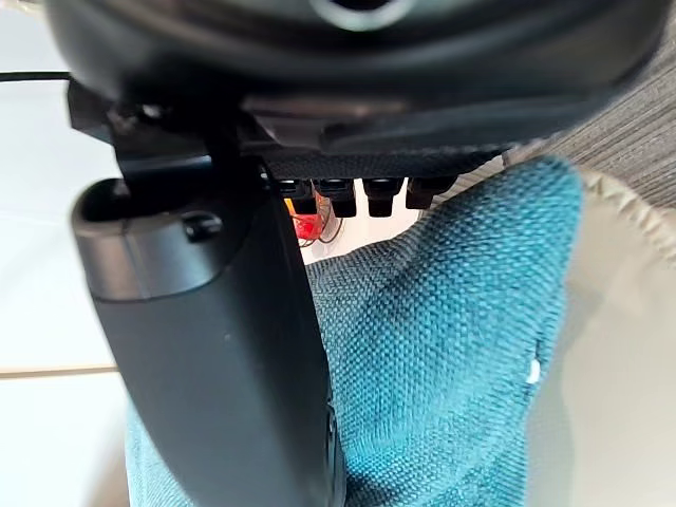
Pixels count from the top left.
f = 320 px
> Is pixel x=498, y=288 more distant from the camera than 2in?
yes
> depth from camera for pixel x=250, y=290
0.05m
